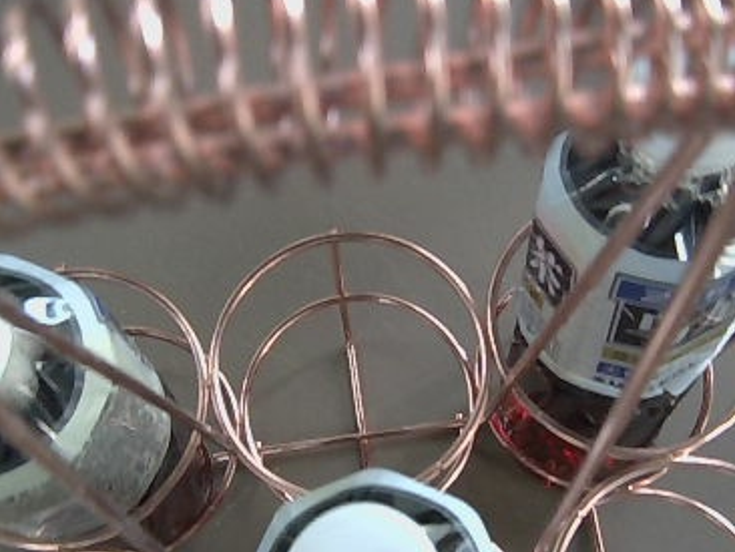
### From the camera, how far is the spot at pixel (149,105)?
90 mm.

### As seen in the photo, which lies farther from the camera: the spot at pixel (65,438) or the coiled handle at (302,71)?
The spot at pixel (65,438).

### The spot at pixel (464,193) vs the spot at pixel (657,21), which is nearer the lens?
The spot at pixel (657,21).

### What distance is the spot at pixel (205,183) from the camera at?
89 mm.

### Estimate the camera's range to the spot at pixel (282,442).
391 mm.

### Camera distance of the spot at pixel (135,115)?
91 mm.

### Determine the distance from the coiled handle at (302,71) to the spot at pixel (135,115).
16 mm.

